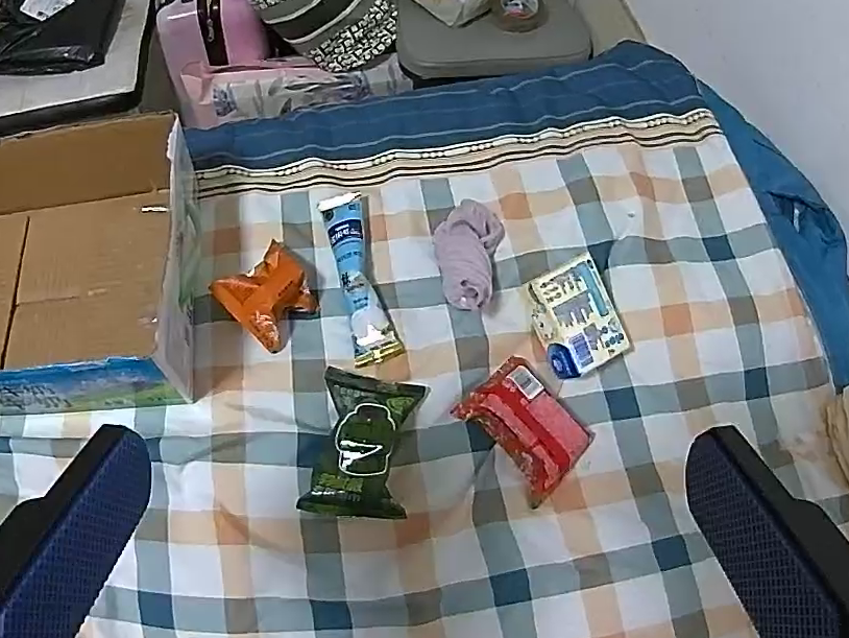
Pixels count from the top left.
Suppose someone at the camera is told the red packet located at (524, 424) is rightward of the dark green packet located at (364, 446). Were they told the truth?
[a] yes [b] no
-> a
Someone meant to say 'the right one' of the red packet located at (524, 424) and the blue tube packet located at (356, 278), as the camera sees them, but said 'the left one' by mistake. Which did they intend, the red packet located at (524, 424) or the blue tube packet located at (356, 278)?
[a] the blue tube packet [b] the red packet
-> b
